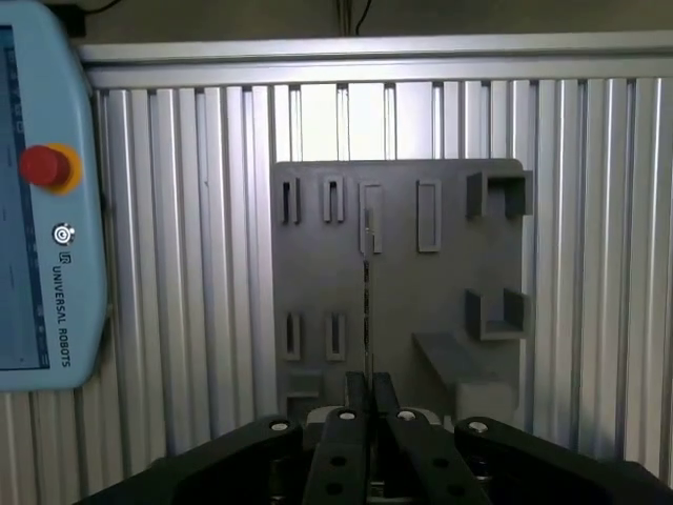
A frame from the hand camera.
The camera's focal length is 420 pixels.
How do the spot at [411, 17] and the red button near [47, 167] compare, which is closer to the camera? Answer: The red button near [47, 167].
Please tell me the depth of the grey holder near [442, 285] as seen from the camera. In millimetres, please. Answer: 344 mm.
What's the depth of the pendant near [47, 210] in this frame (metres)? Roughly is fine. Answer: 0.31 m.
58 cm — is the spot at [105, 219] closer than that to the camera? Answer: Yes.
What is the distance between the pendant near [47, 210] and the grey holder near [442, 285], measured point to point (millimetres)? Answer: 314 mm.
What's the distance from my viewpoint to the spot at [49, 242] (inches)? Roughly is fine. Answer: 12 in.
